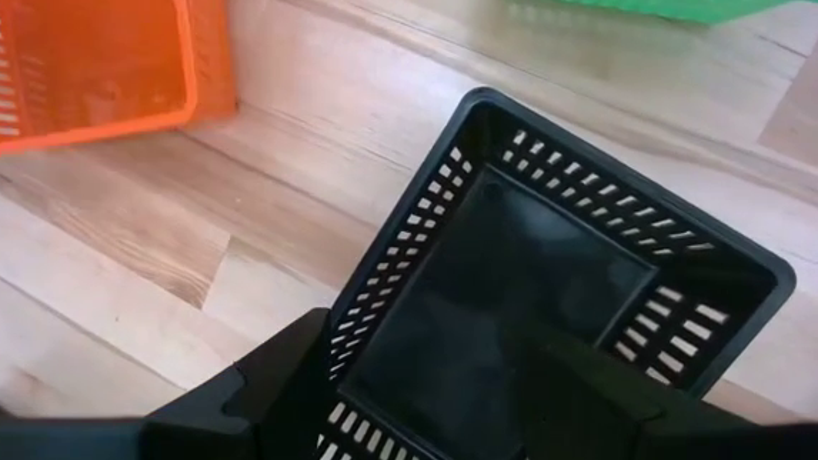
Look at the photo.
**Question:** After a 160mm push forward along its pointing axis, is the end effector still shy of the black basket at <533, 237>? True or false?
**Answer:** false

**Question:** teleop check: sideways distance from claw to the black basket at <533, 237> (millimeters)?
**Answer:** right 58mm

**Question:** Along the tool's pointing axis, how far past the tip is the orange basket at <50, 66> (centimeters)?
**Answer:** around 17.2cm

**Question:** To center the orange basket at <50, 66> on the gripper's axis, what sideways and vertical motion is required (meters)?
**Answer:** left 0.185m, then up 0.061m

